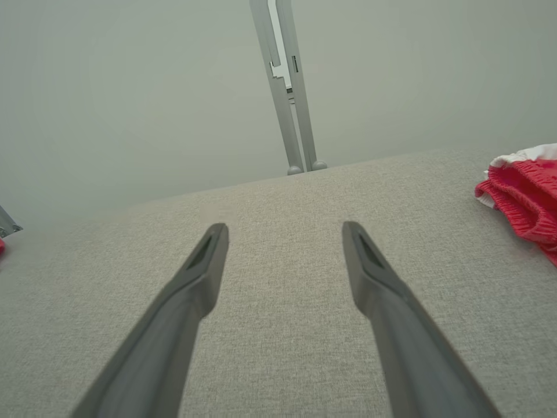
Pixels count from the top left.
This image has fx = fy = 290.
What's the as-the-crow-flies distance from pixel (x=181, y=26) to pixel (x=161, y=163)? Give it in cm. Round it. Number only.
35
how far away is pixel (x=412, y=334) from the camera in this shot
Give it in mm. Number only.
66
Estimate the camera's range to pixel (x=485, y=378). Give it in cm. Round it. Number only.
17
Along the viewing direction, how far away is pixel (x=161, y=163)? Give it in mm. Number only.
802
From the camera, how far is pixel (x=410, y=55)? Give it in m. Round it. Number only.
0.63
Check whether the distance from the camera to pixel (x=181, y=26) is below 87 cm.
yes
